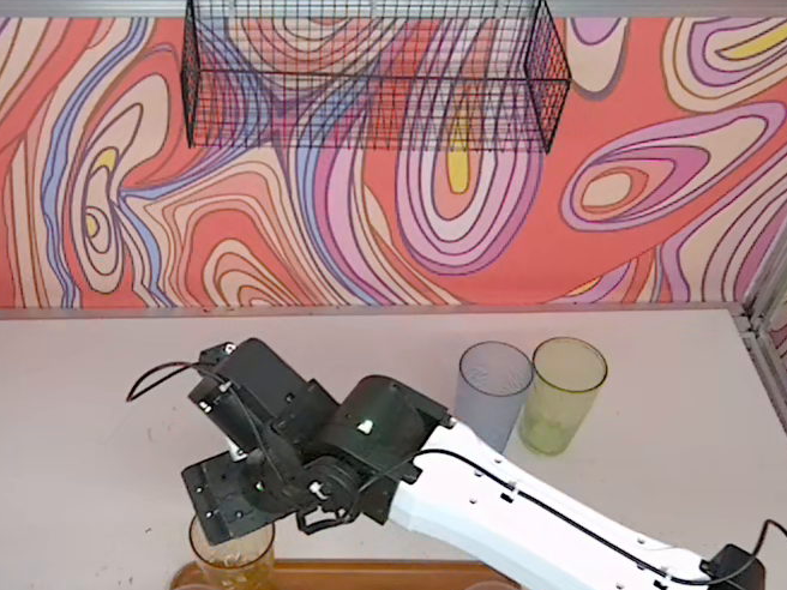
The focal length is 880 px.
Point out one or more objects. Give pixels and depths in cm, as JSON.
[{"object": "green tall glass", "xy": [568, 372], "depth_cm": 98.3}]
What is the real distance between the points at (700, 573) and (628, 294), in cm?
83.9
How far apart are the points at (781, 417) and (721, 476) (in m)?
0.146
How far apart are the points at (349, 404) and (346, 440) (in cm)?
3.3
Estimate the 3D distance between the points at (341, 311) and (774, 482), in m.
0.597
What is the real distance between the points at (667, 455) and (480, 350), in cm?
28.9
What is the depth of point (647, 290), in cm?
126.4
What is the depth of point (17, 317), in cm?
127.0
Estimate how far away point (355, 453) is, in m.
0.528
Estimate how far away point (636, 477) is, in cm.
106.1
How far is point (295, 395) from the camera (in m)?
0.590
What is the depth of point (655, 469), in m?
1.070
